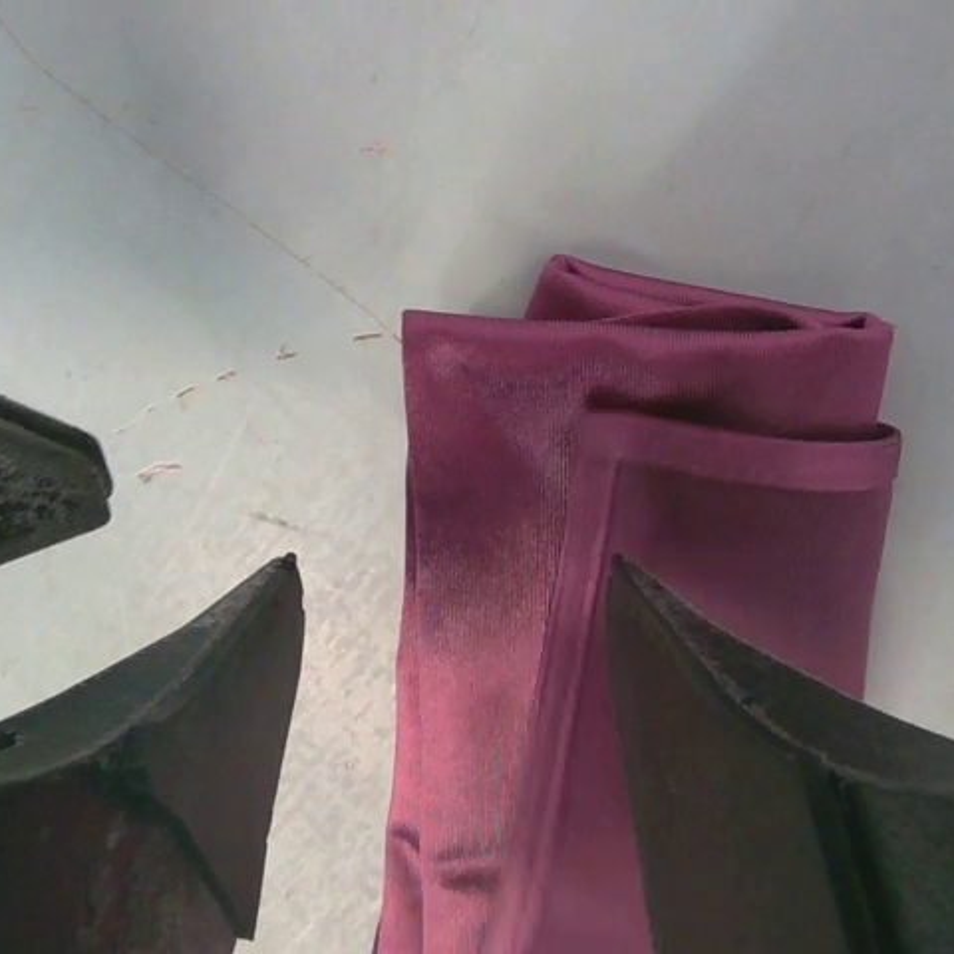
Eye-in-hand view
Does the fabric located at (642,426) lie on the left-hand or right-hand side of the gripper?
right
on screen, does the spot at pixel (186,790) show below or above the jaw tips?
below
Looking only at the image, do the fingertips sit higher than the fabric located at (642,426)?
no
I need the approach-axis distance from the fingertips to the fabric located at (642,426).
0.022 m
